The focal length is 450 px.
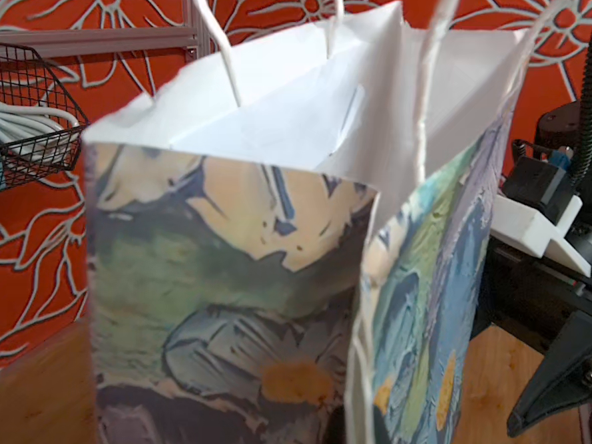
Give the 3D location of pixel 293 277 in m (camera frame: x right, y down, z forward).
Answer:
(0.000, 0.013, 0.116)

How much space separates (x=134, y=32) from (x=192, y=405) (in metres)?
0.744

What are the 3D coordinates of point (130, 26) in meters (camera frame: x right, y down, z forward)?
(-0.268, -0.306, 0.757)

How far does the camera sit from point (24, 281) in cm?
70.1

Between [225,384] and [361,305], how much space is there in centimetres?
6.1

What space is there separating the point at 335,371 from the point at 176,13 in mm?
850

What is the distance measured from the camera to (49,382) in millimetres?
644

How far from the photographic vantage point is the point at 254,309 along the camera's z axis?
0.398 feet

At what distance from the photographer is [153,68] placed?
81.8cm

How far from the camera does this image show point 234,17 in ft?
2.738

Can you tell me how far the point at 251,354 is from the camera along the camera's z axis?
126mm

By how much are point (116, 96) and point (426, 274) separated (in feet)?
2.480

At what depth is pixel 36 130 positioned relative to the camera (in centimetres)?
50.4

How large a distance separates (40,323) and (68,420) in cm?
19.9

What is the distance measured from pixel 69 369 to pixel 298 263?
0.645 metres

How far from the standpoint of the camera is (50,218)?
714mm

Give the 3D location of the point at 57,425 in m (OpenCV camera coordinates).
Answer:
(-0.267, 0.215, 0.582)

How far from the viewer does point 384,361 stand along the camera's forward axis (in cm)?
9.9
